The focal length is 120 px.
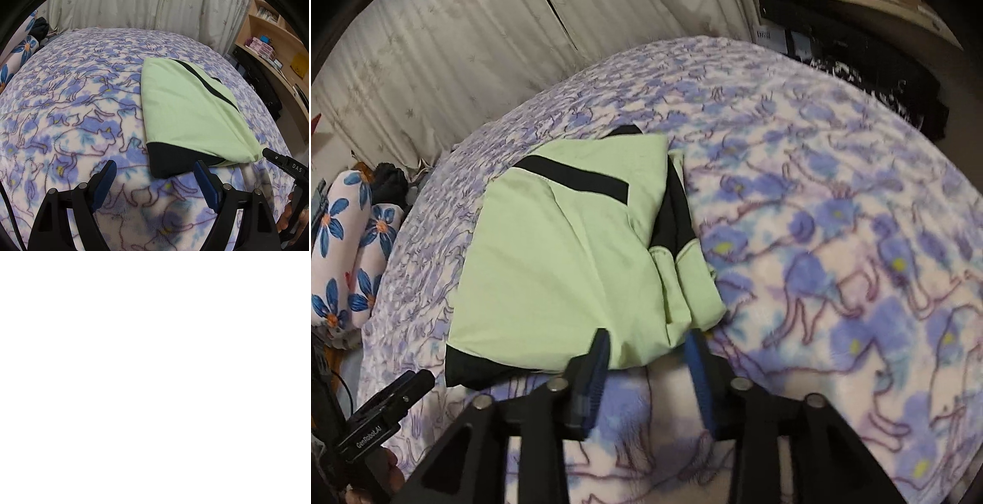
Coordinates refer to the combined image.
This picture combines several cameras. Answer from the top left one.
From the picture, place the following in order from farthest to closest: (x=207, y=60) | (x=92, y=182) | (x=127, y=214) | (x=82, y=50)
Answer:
(x=207, y=60) > (x=82, y=50) > (x=127, y=214) > (x=92, y=182)

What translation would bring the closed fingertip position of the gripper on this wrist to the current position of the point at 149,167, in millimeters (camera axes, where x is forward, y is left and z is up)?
(49, 7, -22)

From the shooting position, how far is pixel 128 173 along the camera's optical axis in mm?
166

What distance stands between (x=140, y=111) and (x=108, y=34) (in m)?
0.751

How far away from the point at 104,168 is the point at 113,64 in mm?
369

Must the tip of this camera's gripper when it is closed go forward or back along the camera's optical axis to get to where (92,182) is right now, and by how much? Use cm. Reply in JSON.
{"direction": "back", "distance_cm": 5.6}

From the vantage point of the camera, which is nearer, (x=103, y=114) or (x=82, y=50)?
(x=103, y=114)

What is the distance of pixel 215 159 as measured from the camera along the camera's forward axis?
16.2 centimetres

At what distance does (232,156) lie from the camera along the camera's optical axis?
0.164 meters

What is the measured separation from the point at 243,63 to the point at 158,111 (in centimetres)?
122.2

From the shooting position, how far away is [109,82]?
0.283 meters

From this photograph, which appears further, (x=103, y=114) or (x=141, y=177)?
(x=103, y=114)

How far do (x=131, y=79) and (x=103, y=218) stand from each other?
32.6cm

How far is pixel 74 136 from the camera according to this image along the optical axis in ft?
0.580

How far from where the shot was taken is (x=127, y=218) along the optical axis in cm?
12.5

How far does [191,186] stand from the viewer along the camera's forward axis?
0.171 m

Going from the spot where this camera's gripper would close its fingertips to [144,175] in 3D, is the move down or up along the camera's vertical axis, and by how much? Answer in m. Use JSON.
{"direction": "down", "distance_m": 0.032}

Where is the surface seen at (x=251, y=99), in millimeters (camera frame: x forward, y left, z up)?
(447, -507, 163)

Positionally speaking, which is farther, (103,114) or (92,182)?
(103,114)

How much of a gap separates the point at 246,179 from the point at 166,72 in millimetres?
323

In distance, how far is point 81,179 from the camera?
0.460 feet

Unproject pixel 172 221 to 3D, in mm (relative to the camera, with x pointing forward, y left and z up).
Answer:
(133, -27, -130)

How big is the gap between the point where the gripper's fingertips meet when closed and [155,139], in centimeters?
4.2

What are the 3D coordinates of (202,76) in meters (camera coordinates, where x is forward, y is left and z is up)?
(0.304, -0.142, 0.159)

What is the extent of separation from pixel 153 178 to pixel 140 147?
0.057 metres

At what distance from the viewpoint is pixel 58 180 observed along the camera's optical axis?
127 millimetres

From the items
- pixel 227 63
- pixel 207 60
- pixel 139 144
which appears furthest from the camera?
pixel 227 63
